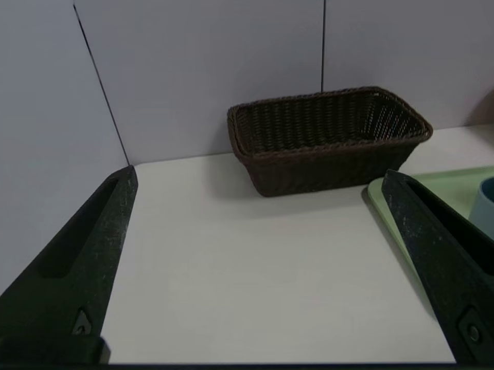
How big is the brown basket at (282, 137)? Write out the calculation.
Actual size ≈ 28.6 cm
Edge pixels: (234, 152), (431, 127)
Size in the image = √((431 − 234)² + (152 − 127)²) = 199 px
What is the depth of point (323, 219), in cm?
49.4
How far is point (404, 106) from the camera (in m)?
0.54
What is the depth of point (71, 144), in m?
0.48
